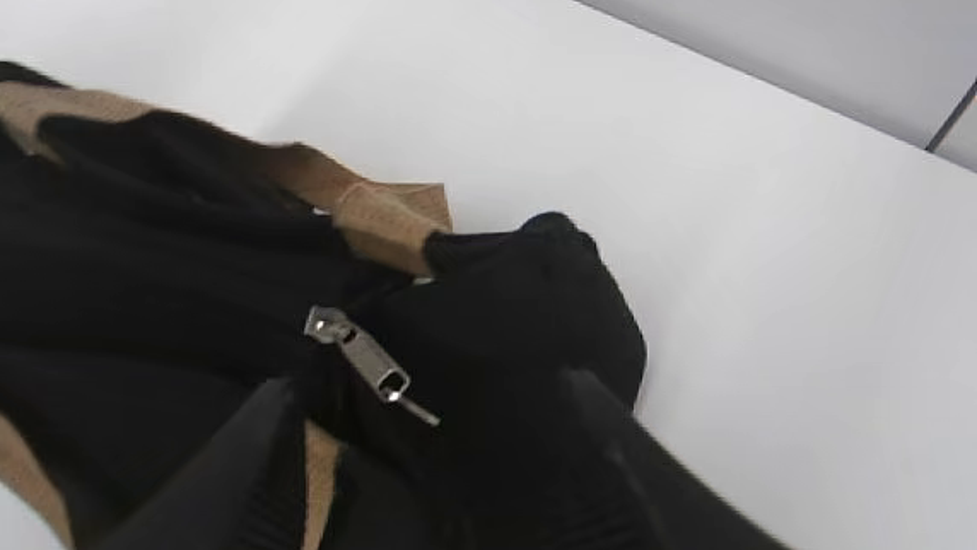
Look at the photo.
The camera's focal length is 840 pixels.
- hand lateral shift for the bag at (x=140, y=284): left 8 centimetres
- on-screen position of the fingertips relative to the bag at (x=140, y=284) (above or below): below
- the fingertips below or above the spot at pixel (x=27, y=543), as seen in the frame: above
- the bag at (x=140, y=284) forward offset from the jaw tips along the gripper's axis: 11 centimetres
